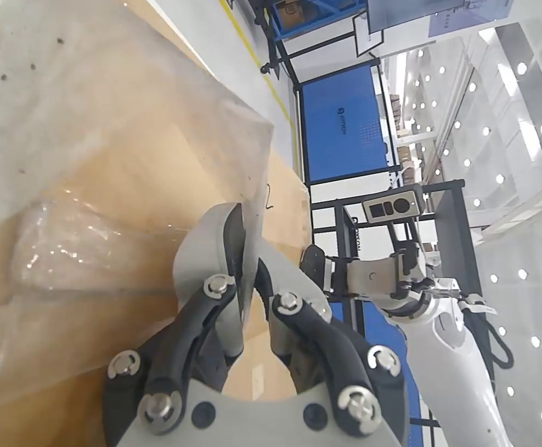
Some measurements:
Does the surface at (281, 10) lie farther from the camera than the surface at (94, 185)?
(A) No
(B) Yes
(B) Yes
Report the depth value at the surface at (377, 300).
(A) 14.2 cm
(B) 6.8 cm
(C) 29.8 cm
(C) 29.8 cm
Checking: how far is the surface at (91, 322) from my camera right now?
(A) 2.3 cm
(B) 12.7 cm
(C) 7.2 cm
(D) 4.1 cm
(C) 7.2 cm
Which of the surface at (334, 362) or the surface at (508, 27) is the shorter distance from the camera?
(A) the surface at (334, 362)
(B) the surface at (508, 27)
(A) the surface at (334, 362)
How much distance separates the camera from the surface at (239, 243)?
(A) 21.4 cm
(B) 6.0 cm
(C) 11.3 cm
(C) 11.3 cm
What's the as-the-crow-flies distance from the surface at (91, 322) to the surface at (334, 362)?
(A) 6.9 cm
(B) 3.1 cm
(A) 6.9 cm
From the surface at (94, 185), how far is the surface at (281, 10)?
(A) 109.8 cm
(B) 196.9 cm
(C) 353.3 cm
(C) 353.3 cm
